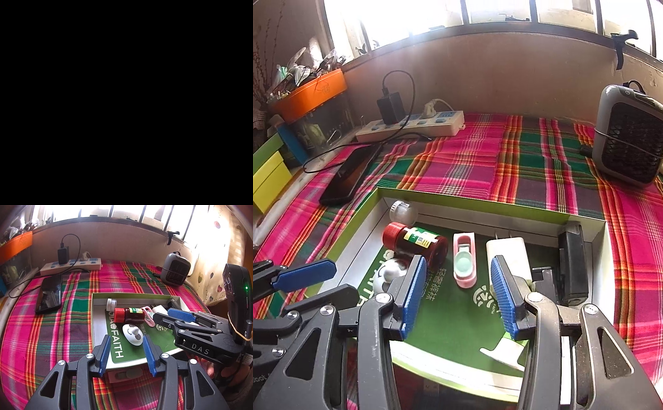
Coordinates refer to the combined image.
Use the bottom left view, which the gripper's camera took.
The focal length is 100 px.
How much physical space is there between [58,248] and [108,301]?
39.9 cm

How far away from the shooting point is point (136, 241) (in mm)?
373

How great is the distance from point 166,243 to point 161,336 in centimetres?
48.2

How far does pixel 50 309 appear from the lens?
171mm

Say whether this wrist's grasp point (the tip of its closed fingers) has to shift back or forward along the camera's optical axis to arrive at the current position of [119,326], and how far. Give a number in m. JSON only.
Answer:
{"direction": "forward", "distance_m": 0.059}

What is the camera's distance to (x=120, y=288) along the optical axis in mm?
276

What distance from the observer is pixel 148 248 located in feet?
1.34

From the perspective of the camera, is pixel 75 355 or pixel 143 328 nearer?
pixel 75 355

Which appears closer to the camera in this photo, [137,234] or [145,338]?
[145,338]

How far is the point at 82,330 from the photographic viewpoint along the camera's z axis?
167 millimetres

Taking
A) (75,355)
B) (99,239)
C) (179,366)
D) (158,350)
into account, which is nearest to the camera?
(179,366)

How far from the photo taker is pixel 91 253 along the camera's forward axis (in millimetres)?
371

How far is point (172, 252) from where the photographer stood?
432 millimetres

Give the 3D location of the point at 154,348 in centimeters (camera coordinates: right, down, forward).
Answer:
(2.8, 3.6, 9.0)

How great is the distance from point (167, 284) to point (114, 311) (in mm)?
298

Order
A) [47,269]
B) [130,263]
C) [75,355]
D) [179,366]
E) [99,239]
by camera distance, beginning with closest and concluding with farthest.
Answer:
[179,366] < [75,355] < [47,269] < [99,239] < [130,263]

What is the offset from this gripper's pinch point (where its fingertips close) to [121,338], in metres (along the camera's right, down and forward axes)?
(-0.009, 0.012, 0.042)

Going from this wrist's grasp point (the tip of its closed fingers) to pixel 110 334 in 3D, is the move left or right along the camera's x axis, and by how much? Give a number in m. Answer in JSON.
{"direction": "left", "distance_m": 0.028}

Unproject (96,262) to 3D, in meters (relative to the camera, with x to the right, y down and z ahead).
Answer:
(-0.112, -0.184, 0.316)

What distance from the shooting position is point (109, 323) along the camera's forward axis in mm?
189

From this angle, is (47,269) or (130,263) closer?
(47,269)

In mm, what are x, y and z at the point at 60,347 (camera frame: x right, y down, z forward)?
(-115, 62, 135)

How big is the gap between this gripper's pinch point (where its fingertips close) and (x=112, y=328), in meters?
0.06

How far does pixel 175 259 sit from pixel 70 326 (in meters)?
0.39

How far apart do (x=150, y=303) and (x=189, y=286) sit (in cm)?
37.4

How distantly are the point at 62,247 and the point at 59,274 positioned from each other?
0.372 ft

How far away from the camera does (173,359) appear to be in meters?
0.07
